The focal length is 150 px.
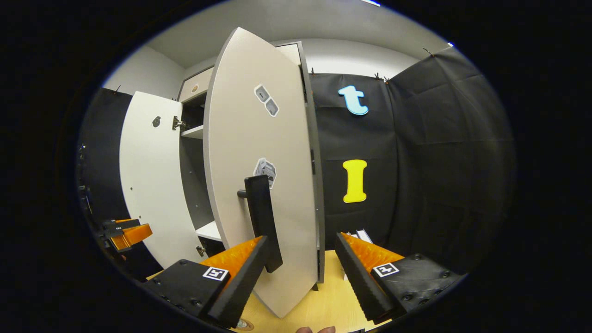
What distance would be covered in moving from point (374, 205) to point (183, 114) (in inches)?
47.25

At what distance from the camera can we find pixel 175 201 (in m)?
0.379

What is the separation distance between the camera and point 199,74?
0.386m

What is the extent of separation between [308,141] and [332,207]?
709 mm

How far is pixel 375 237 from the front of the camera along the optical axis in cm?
88.4

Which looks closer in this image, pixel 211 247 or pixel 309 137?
pixel 309 137

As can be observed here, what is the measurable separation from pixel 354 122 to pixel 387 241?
3.391 feet

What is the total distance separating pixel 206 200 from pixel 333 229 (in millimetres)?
812

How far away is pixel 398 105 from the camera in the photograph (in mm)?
774

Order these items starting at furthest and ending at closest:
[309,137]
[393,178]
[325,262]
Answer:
[393,178], [325,262], [309,137]

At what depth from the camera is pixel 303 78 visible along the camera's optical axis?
1.098 feet

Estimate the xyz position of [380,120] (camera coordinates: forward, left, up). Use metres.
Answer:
(0.847, -0.572, 0.385)

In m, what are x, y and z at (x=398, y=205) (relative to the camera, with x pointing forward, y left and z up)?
(0.822, -0.699, -0.274)

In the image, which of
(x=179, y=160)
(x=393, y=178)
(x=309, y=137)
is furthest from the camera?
(x=393, y=178)

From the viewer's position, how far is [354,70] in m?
0.913

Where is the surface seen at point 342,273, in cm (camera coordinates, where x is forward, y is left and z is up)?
(52.3, -21.6, -55.9)

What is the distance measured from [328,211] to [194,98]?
1012 mm

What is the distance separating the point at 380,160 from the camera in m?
0.858

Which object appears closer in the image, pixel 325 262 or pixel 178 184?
pixel 178 184

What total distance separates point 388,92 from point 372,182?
0.806 meters

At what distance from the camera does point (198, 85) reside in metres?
0.386

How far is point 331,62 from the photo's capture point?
938mm
